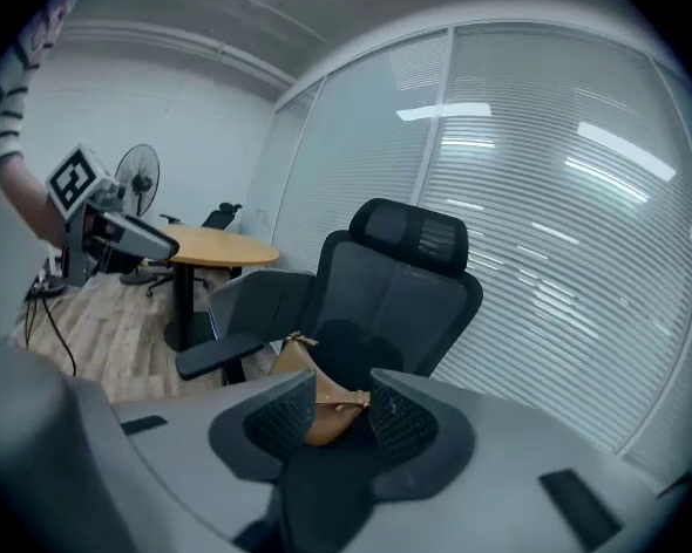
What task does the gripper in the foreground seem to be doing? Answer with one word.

Grasping

Now determine: point <445, 227> or the bag located at <330, 409>, which is farther from the camera?

Point <445, 227>.

What is the Euclidean distance between the bag located at <330, 409> and point <392, 383> (millimetres)?

361 millimetres.

Which is the more distant of point <246, 162> and point <492, 315>?

Point <246, 162>.

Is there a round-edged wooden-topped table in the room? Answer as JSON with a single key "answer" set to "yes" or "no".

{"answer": "yes"}

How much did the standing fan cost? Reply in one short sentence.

I can't tell the fan's price from the photo.

